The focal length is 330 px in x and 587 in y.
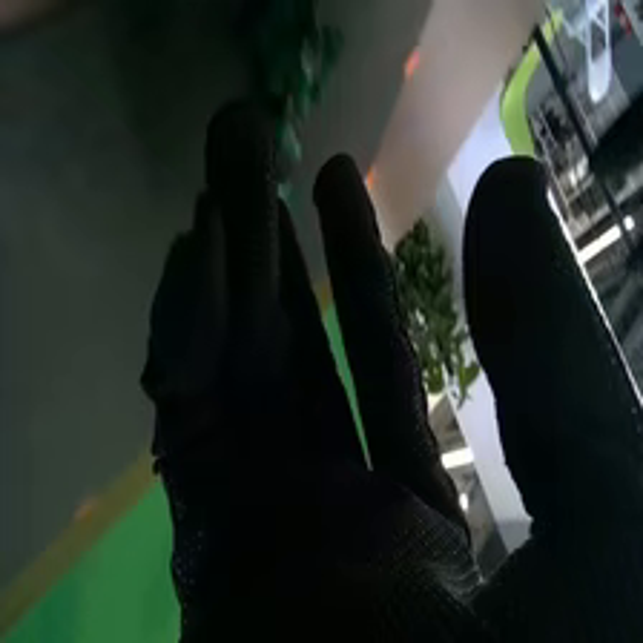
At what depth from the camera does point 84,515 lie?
1.066 ft

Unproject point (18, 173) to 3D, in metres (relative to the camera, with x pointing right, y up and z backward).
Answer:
(-0.095, 0.025, -0.100)

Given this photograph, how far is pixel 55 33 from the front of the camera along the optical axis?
0.09 meters

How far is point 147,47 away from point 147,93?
0.43 inches

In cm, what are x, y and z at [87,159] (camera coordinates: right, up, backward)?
(-8.3, 3.1, -11.2)

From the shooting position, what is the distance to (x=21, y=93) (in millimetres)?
89

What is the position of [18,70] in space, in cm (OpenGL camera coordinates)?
(-8.2, 3.7, -8.6)

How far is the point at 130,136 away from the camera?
11.8 centimetres

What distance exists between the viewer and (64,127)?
0.333 ft

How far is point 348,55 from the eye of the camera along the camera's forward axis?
0.597 feet

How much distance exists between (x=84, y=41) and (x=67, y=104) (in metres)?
0.01

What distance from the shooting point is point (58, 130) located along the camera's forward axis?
0.10 metres

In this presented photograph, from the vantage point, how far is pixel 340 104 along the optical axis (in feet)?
0.67

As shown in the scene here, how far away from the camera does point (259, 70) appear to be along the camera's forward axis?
0.14m
